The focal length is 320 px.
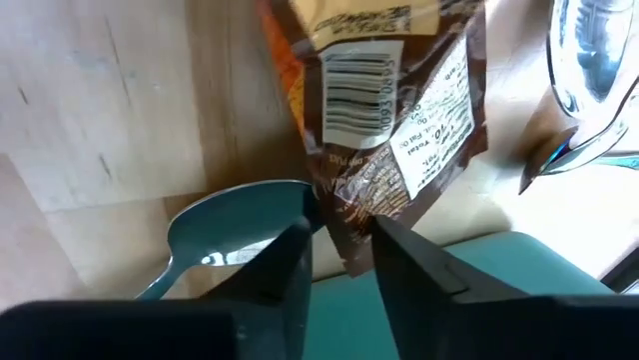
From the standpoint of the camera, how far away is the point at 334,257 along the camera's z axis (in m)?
0.150

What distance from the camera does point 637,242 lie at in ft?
1.042

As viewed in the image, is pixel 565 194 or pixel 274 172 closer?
pixel 274 172

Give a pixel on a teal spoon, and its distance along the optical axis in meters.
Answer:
(235, 225), 0.104 meters

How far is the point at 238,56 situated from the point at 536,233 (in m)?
0.226

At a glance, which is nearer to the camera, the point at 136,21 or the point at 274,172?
the point at 136,21

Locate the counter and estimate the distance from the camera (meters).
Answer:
(90, 110), 0.078 meters

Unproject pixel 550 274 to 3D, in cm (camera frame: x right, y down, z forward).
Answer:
(11.2, 4.7, 15.5)

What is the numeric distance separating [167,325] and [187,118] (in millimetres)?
63

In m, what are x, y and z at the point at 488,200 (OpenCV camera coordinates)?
(0.088, 0.012, 0.168)

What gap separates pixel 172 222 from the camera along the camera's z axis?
3.94 inches

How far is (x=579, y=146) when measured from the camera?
141 millimetres

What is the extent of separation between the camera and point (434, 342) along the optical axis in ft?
0.228

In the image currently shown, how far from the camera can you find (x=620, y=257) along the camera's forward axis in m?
0.332

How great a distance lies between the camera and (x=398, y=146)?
0.087 meters

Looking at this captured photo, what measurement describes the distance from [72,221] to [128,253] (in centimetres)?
2.1

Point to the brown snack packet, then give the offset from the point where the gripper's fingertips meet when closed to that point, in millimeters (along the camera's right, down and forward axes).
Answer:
(388, 110), offset (7, -35, -30)

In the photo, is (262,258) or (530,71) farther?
(530,71)

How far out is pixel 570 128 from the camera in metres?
0.147
